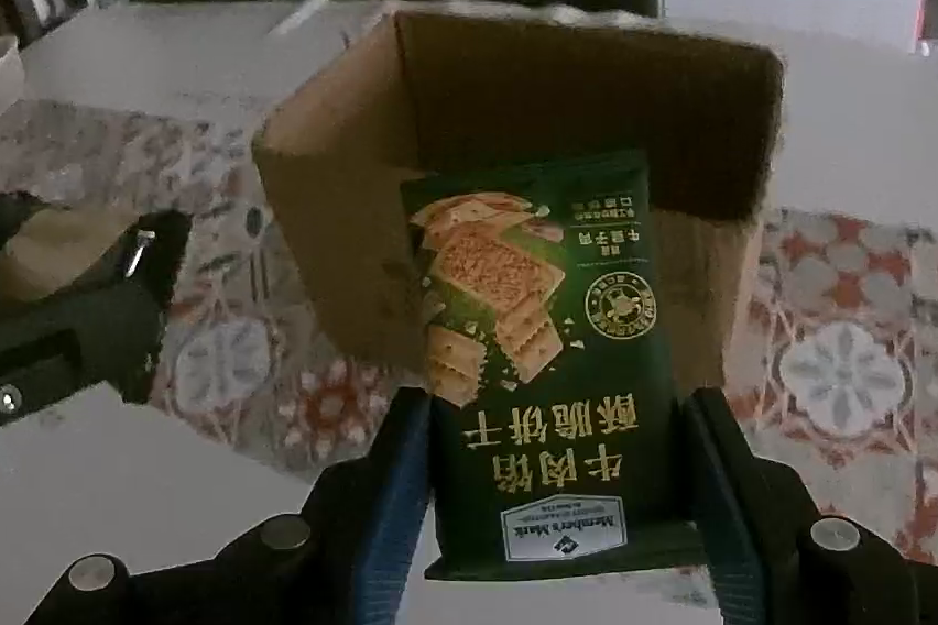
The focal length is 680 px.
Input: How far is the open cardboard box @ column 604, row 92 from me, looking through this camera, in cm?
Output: 37.8 centimetres
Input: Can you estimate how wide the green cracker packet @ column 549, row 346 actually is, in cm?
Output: 4.4 centimetres
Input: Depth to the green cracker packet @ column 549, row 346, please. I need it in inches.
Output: 4.6 inches
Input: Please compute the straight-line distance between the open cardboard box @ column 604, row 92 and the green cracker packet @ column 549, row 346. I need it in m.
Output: 0.279 metres
